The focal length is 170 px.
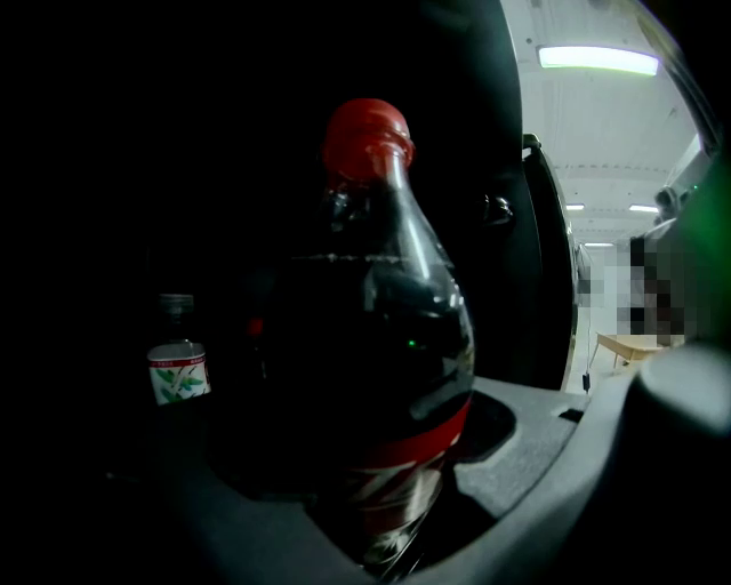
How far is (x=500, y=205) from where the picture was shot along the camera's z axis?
0.141 metres

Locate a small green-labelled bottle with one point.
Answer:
[177,368]

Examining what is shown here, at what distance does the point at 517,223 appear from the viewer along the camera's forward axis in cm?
15.2

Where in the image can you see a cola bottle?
(384, 330)
